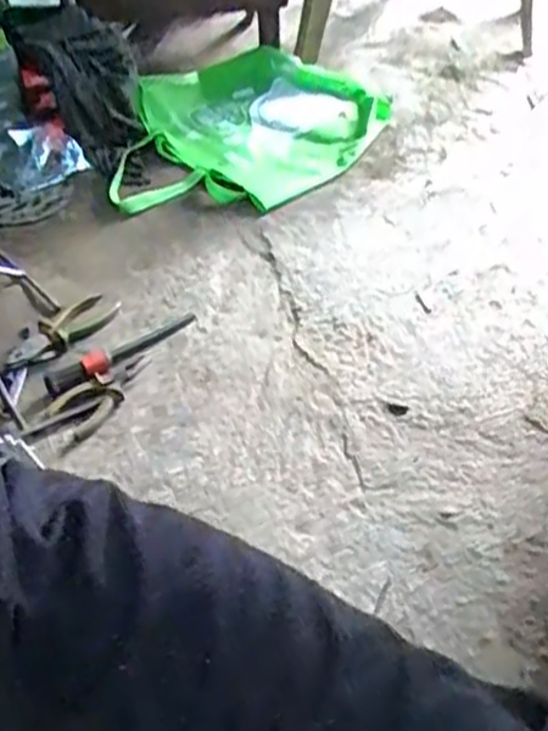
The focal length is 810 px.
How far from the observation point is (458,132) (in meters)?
1.432

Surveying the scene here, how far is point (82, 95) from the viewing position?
1292 mm

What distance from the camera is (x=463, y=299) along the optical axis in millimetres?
1152

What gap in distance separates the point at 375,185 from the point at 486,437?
1.769ft

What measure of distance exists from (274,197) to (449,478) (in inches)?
22.98

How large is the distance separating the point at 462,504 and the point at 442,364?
0.692ft

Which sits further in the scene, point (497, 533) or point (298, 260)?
point (298, 260)

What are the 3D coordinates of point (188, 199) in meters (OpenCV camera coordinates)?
(-0.131, -0.252, 1.250)

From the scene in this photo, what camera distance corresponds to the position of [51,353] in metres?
1.018

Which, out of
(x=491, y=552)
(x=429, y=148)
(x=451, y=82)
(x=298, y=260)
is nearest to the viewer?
(x=491, y=552)

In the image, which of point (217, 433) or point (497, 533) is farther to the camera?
point (217, 433)

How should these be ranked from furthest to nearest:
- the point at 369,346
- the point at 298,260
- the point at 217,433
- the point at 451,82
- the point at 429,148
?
the point at 451,82
the point at 429,148
the point at 298,260
the point at 369,346
the point at 217,433

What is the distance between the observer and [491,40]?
1.638 m

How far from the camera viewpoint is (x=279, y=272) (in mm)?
1175

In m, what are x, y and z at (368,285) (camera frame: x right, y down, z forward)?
(0.133, -0.112, 1.153)

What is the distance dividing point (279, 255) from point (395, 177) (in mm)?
290

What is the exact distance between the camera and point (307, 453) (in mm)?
943

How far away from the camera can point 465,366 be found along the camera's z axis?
41.07 inches

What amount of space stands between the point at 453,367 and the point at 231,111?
68.5 centimetres

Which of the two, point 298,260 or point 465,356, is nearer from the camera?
point 465,356

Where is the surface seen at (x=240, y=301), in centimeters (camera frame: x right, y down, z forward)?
(-4.6, -8.7, 111.5)

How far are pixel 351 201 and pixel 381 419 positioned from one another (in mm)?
460

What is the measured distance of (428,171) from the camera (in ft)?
4.449
